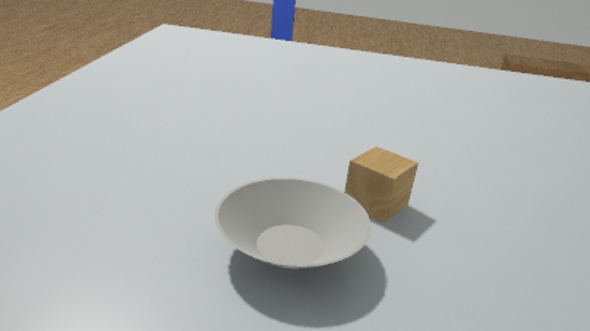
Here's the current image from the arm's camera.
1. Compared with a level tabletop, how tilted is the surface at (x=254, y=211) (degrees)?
41
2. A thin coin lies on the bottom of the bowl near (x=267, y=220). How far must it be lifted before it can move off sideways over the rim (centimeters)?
2.2
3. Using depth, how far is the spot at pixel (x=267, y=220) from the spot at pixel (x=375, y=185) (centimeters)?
8.2
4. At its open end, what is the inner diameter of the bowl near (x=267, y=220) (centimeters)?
9.2
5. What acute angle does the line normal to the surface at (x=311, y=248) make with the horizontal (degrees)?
90
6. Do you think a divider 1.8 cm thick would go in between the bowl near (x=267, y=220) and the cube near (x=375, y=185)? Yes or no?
Yes.
